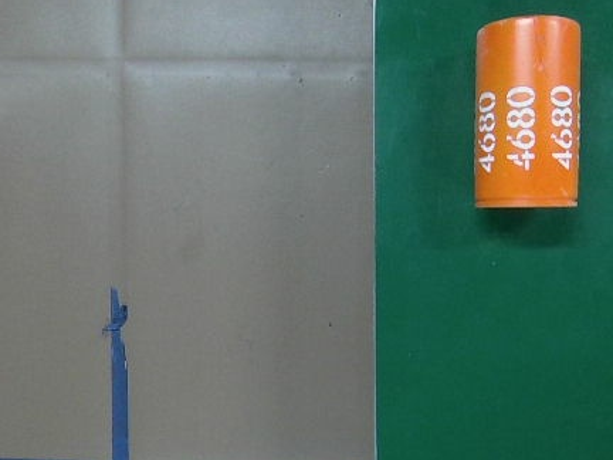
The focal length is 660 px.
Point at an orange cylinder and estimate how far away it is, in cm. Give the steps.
Position in the image: (528, 56)
Edge pixels: (527, 16), (527, 206)
Size in the image = 206 − 16 = 190 px
Physical size ≈ 8.0 cm
Depth = focal length × physical size / size in the image = 660 × 8.0 / 190 = 27.8 cm
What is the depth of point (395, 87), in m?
0.315
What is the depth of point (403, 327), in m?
0.321
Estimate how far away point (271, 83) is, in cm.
38.9
